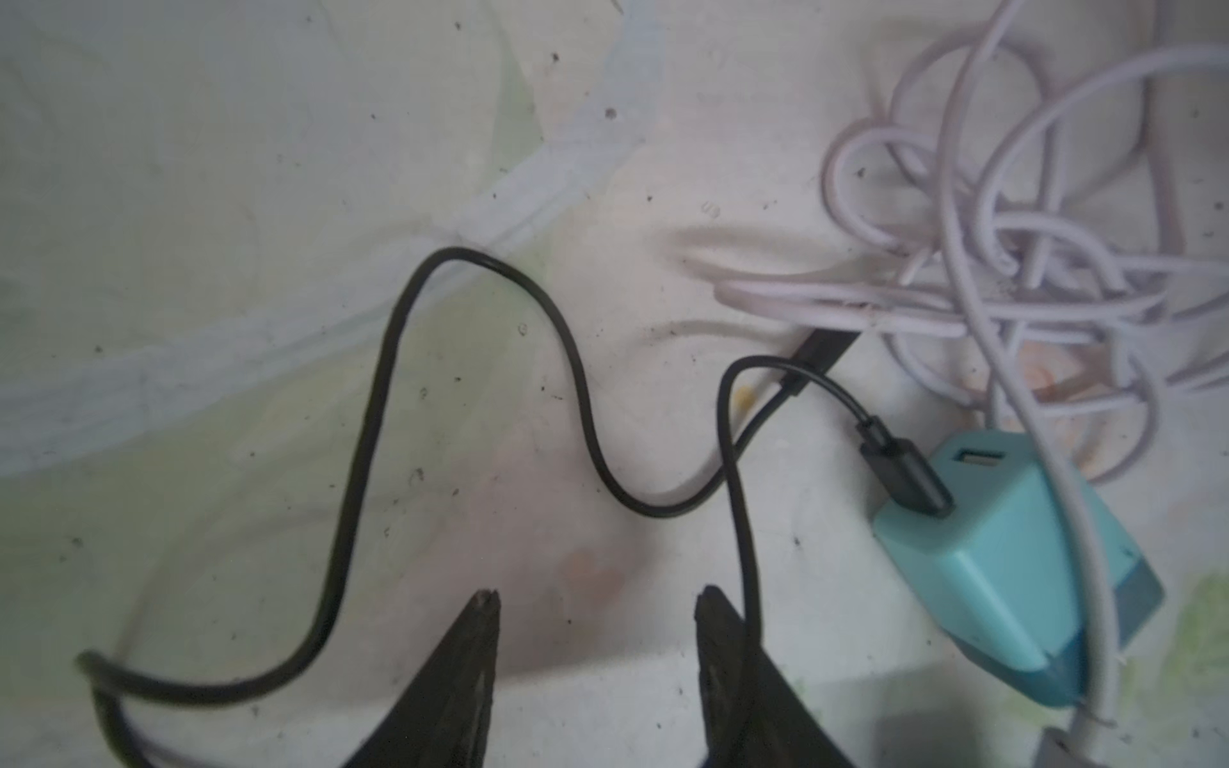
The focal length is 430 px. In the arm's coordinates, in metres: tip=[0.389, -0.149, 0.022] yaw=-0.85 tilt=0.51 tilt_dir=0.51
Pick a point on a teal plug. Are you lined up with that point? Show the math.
Teal plug: pixel (988, 564)
Where the gripper would land: (595, 586)
Error right in the image ≈ 0.087 m
Error up in the image ≈ 0.008 m
Image right, in the arm's axes = (cos(yaw), sin(yaw)) = (cos(-0.85), sin(-0.85)) = (0.660, -0.751)
Image up, in the arm's axes = (-sin(yaw), cos(yaw)) = (0.751, 0.660)
Move = error right × image right + error up × image up = 0.087 × (0.660, -0.751) + 0.008 × (0.751, 0.660) = (0.063, -0.060) m
Target = tip + move = (0.389, -0.149) + (0.063, -0.060) = (0.452, -0.209) m
Distance to move = √(0.063² + (-0.060)²) = 0.087 m
Lined up (within 0.02 m)? 0.087 ≥ 0.02, so no
